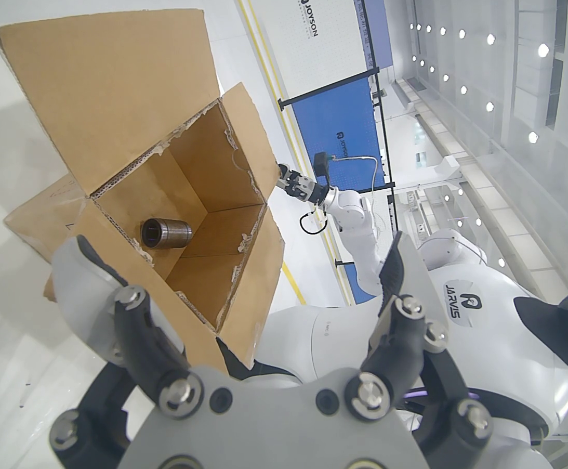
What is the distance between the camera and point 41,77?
14.0cm

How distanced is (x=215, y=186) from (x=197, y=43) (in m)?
0.274

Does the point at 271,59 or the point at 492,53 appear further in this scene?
the point at 492,53

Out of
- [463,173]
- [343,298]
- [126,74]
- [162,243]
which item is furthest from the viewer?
[463,173]

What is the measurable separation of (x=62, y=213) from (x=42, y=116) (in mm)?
102

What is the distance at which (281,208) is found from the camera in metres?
2.714

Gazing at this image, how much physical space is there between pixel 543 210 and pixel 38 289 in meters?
6.643

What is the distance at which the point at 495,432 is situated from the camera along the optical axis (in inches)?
13.55

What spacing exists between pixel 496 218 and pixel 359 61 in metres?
4.765

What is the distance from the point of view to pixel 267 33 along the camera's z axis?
99.02 inches

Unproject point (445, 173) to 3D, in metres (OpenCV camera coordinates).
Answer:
(3.948, -1.493, 6.039)

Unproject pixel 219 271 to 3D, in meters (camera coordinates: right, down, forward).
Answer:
(-0.110, 0.062, 0.421)

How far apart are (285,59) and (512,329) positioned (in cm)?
309.2

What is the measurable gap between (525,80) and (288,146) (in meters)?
4.810

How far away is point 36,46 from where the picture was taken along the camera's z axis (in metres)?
0.133

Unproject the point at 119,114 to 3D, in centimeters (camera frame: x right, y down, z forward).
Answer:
(-14.6, -10.7, 20.8)

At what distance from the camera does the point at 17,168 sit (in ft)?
0.893

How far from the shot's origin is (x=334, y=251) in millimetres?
4042

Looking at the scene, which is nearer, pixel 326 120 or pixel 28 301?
pixel 28 301

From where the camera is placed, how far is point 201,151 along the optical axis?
1.580ft

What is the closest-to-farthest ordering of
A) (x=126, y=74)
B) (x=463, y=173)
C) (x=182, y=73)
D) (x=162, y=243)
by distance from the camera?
(x=126, y=74), (x=182, y=73), (x=162, y=243), (x=463, y=173)

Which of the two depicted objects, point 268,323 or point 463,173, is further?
point 463,173

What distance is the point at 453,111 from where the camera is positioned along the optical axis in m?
6.179
